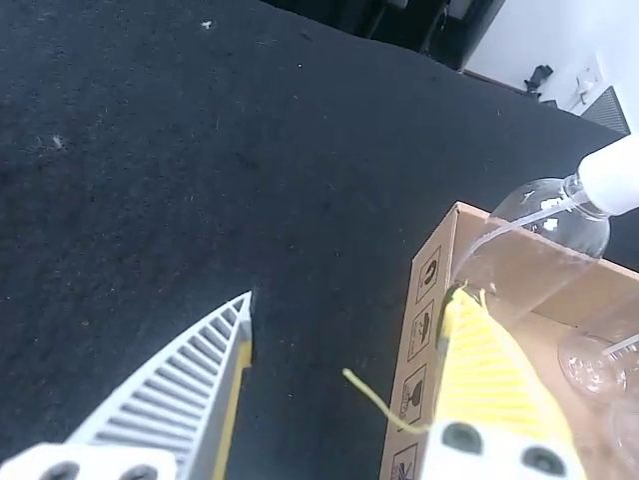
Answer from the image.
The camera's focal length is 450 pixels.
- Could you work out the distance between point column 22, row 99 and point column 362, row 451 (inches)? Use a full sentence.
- The segment joining point column 22, row 99 and point column 362, row 451 has a length of 10.3 inches.
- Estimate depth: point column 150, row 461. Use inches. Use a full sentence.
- From the lens, point column 150, row 461 is about 2.8 inches away.
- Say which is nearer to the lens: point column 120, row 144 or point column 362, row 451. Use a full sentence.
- Looking at point column 120, row 144 and point column 362, row 451, the camera sits closer to point column 362, row 451.
